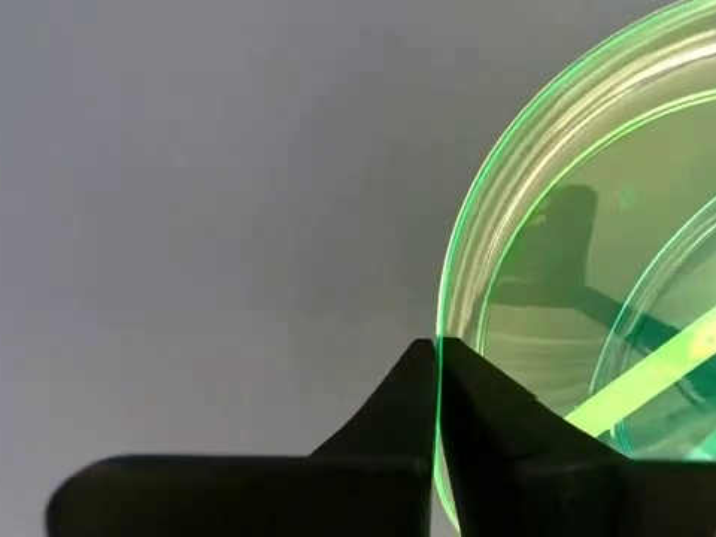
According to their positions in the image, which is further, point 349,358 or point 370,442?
point 349,358

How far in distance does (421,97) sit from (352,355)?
6.8cm

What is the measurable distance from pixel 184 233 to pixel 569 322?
0.353ft

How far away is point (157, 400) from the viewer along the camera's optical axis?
0.425 feet

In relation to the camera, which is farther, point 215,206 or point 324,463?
point 215,206

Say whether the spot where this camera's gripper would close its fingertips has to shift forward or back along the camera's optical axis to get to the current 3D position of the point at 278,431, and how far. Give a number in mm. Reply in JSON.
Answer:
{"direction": "forward", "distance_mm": 29}

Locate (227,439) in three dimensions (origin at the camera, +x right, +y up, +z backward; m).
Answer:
(-0.036, -0.048, -0.137)

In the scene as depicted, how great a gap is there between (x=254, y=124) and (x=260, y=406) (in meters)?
0.074

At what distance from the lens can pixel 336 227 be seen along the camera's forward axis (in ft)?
0.385

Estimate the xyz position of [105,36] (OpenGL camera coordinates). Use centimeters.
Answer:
(-5.0, 4.6, -9.9)

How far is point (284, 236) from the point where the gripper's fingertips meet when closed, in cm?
4.5

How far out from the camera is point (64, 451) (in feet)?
0.434

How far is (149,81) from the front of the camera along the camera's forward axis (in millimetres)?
102

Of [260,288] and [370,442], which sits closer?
[370,442]

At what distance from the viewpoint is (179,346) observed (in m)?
0.124

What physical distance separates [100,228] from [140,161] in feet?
0.060

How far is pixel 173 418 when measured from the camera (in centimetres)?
13.2

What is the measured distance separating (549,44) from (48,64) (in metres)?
0.106

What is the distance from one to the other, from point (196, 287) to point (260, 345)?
2.2 cm

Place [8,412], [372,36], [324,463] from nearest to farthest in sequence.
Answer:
[324,463] < [372,36] < [8,412]

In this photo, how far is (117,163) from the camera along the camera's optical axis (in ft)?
0.352

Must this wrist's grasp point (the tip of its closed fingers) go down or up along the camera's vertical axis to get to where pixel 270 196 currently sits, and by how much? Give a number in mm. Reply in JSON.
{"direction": "up", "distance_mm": 37}

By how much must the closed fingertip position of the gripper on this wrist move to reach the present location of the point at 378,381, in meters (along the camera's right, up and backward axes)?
(-0.011, -0.011, -0.027)

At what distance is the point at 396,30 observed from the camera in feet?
0.339

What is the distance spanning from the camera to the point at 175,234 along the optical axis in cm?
11.4

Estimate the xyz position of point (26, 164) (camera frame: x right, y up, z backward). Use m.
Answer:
(-0.070, 0.022, -0.106)

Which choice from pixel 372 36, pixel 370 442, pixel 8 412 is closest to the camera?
pixel 370 442
